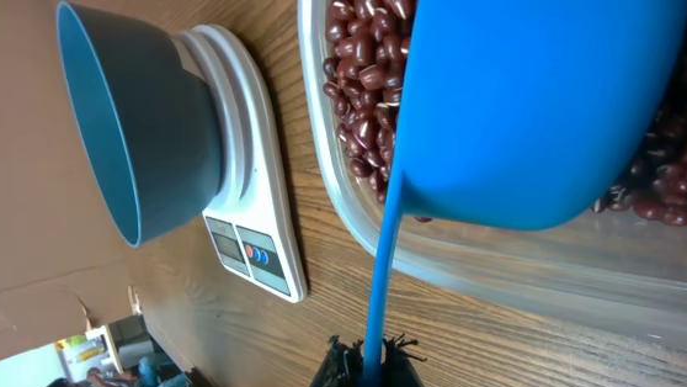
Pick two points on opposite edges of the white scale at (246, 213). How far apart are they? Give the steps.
Physical size ≈ 21.4 cm
Opposite edges: (211, 25), (262, 288)
Apparent size = √((262 - 211)² + (288 - 25)²) = 268 px
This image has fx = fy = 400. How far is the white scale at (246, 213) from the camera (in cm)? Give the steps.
Depth = focal length × physical size / apparent size = 400 × 21.4 / 268 = 31.9 cm
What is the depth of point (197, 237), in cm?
50.9
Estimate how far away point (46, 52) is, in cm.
84.6
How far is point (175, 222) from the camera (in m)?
0.281
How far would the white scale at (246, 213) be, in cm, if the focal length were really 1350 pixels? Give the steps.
Depth = focal length × physical size / apparent size = 1350 × 21.4 / 268 = 107.8 cm
